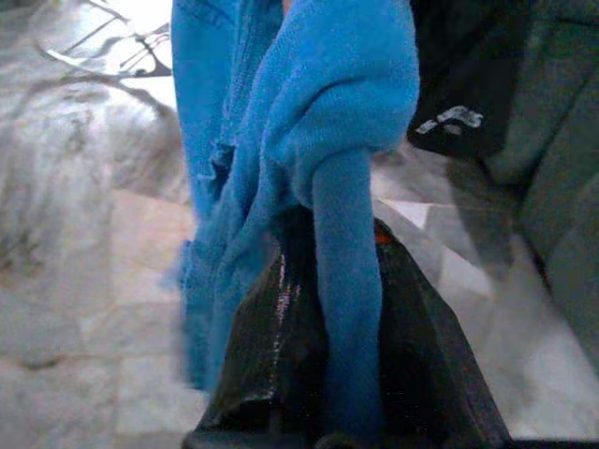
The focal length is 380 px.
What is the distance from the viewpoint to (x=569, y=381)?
2.584ft

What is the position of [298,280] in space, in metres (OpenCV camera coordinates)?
(0.000, 0.010, 0.065)

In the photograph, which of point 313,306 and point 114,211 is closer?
point 313,306

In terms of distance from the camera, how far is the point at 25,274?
2.886 feet

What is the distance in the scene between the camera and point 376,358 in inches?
2.36

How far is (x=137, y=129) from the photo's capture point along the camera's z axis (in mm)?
1229

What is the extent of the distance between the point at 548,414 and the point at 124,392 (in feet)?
2.720

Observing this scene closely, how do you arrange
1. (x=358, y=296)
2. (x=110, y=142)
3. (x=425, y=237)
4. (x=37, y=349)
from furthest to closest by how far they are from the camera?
(x=110, y=142) → (x=425, y=237) → (x=37, y=349) → (x=358, y=296)

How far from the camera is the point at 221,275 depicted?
119 mm

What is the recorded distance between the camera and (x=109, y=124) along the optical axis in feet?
4.088

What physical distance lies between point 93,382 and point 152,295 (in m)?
0.199

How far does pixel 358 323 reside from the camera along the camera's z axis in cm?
6.0

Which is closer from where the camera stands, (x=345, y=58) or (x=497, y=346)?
(x=345, y=58)

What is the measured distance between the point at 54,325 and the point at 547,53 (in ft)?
3.990

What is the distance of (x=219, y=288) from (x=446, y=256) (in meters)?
0.897

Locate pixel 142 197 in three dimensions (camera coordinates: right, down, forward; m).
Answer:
(-0.429, -0.064, 1.031)

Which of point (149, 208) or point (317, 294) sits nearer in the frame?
point (317, 294)

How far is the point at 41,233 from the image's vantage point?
0.951 m

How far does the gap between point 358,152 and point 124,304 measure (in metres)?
0.891

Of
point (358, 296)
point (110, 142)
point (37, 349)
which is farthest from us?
point (110, 142)

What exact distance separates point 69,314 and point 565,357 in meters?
1.073

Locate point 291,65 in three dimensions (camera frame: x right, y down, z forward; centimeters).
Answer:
(-0.2, -3.0, 7.2)

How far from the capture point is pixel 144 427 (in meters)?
0.694
